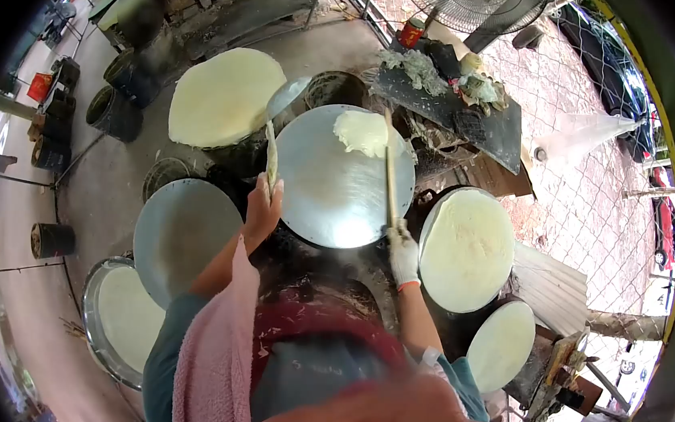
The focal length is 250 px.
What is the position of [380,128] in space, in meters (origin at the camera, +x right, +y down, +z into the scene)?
(0.113, -0.222, 0.629)

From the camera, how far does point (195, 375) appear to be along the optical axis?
156 millimetres

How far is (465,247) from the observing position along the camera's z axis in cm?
65.8

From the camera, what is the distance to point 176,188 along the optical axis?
1.855 feet

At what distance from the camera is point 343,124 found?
2.055ft

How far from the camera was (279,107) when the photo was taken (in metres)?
0.307

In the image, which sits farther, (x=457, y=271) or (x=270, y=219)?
(x=457, y=271)

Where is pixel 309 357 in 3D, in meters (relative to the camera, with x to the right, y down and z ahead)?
(-0.032, 0.159, 0.235)

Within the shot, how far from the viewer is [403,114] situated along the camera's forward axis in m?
0.834

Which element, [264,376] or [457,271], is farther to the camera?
[457,271]

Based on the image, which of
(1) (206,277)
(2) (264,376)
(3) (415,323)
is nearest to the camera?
(2) (264,376)

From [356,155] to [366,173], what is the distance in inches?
2.11

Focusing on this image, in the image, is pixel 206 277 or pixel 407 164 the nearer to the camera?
pixel 206 277

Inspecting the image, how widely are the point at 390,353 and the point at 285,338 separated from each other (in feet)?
0.447

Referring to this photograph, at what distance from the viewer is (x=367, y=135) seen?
0.626 m

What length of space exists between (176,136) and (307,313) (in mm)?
622

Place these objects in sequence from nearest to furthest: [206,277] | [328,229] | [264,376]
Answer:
1. [264,376]
2. [206,277]
3. [328,229]

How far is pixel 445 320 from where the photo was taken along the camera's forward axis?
857 millimetres

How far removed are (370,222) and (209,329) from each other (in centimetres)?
48.5

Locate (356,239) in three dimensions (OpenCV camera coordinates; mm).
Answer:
(47, 73, 620)

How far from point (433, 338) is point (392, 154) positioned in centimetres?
45.6

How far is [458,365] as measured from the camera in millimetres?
366

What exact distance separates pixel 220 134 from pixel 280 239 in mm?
458
